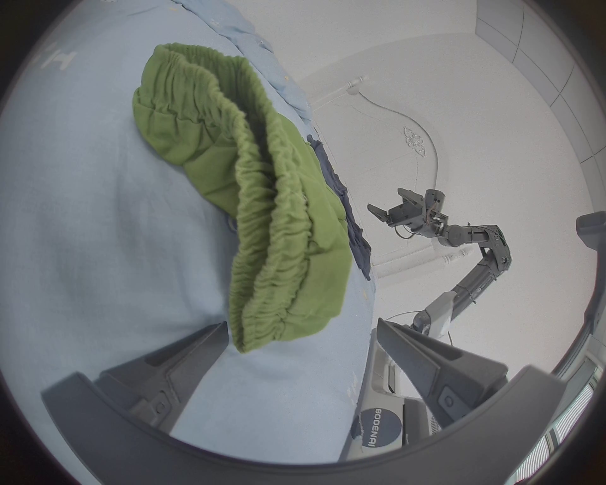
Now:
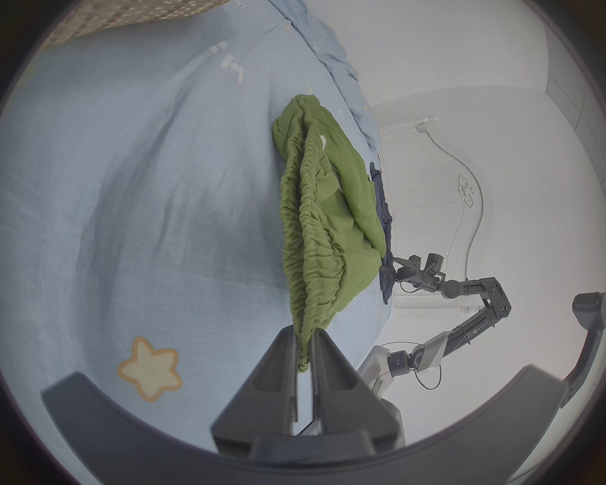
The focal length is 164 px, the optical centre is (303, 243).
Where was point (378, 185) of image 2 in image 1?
[322, 157]
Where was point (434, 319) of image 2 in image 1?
[420, 276]
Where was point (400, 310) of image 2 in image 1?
[383, 279]
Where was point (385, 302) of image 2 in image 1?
[368, 278]
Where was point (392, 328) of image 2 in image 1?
[382, 299]
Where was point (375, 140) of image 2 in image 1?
[306, 111]
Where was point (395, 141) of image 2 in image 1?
[329, 110]
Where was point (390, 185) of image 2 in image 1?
[335, 155]
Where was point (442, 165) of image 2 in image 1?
[383, 122]
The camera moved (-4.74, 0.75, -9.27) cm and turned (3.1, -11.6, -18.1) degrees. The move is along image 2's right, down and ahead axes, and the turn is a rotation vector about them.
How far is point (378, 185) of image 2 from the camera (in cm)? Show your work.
Match in image 1: (322, 157)
Lens distortion: too large to triangulate
Depth by eye ≈ 67.9 cm
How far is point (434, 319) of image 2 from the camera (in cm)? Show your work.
Match in image 1: (420, 276)
Lens distortion: too large to triangulate
Depth by eye ≈ 69.9 cm
